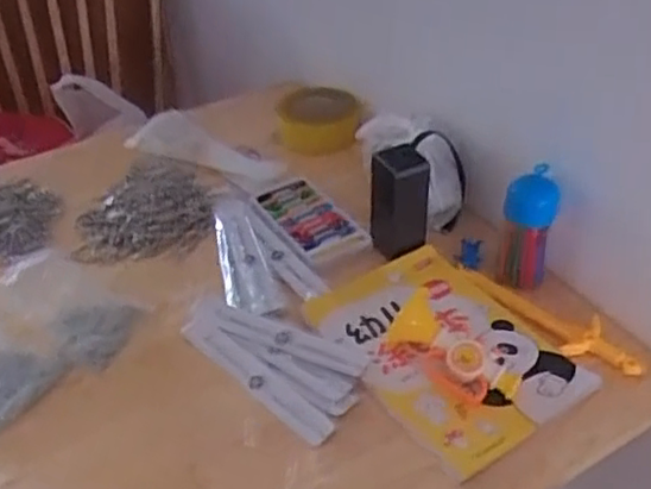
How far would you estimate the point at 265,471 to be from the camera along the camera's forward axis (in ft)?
2.309

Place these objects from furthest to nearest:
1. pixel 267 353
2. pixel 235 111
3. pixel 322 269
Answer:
pixel 235 111 → pixel 322 269 → pixel 267 353

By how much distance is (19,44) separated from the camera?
1515 mm

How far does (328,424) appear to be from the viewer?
731 millimetres

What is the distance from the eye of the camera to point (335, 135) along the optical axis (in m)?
1.061

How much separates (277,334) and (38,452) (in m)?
0.245

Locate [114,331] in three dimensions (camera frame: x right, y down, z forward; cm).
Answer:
(-22.0, 9.0, 82.9)

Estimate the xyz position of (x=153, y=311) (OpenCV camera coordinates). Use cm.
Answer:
(-18.6, 7.2, 86.0)

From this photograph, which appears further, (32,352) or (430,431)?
(32,352)

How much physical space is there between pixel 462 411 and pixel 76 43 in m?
1.161

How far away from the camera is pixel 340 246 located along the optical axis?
0.914 m

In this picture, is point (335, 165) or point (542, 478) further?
point (335, 165)

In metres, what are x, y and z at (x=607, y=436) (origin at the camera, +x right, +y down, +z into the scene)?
(0.257, 0.174, 0.717)

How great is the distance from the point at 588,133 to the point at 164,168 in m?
0.559

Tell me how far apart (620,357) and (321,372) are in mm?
291

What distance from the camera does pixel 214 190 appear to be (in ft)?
3.367

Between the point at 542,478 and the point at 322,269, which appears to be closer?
the point at 542,478

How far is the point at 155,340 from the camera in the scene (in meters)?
0.825

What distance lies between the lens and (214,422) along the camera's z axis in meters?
0.743

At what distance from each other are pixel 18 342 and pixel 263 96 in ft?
1.900

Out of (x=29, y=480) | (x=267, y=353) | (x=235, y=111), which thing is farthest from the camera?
(x=235, y=111)

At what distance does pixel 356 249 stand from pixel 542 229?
21.9 centimetres

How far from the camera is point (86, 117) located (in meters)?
1.401
